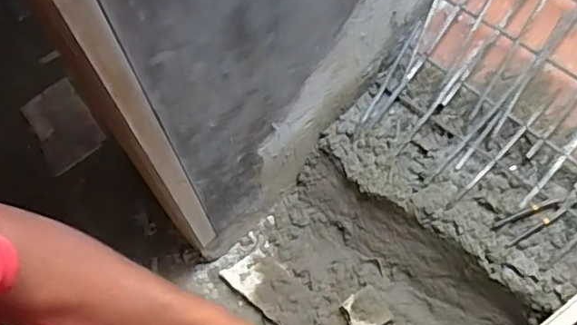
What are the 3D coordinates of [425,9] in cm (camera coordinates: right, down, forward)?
(35.7, -39.9, 148.8)

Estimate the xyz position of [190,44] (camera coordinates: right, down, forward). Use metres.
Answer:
(-0.150, -0.179, 0.833)

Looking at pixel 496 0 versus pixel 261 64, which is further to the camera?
pixel 496 0

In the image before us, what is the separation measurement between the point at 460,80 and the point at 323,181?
0.444 meters

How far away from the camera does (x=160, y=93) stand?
0.858m

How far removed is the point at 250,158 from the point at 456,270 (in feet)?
1.927

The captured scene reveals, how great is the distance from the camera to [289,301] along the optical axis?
4.841 feet

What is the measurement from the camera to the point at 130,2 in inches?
27.05

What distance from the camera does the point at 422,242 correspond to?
1.421 m

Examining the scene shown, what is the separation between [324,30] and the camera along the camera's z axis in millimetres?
1148

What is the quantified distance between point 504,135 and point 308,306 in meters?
0.672

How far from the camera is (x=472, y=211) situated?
136.5 centimetres

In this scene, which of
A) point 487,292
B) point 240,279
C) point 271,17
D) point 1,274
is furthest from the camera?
point 240,279

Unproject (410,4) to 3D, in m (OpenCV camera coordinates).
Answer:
(0.303, -0.393, 1.421)

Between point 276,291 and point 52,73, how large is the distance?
114.8 centimetres

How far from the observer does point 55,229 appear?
45.3 cm

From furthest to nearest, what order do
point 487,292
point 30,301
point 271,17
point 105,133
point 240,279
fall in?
point 105,133
point 240,279
point 487,292
point 271,17
point 30,301

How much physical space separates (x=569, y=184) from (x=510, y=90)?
0.272m

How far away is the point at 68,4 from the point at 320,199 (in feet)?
3.424

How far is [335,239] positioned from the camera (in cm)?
156.5

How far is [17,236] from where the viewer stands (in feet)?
1.417

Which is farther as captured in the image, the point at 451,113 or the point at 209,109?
the point at 451,113

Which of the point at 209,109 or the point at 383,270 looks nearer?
the point at 209,109
